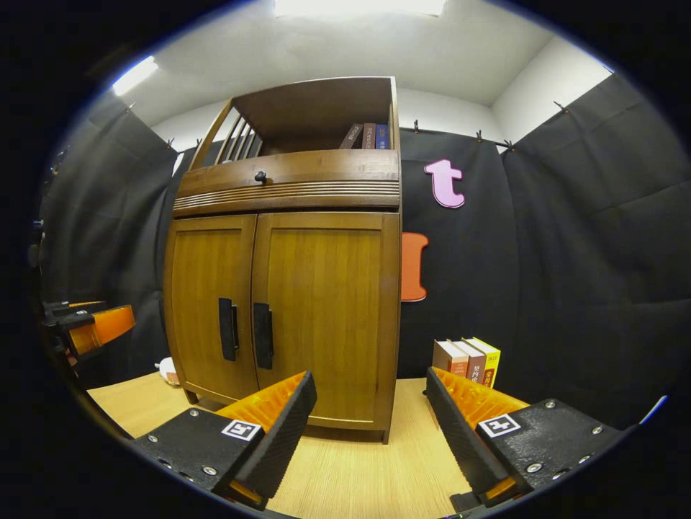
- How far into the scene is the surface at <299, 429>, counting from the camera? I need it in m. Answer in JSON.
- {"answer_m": 0.097}
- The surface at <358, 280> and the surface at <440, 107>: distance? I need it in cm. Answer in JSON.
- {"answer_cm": 173.9}
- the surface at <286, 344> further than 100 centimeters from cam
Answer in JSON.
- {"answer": false}
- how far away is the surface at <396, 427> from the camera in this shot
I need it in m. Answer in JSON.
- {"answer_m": 0.470}
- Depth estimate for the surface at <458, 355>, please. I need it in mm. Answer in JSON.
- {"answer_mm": 450}
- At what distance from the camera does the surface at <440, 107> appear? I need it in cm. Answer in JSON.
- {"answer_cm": 127.5}
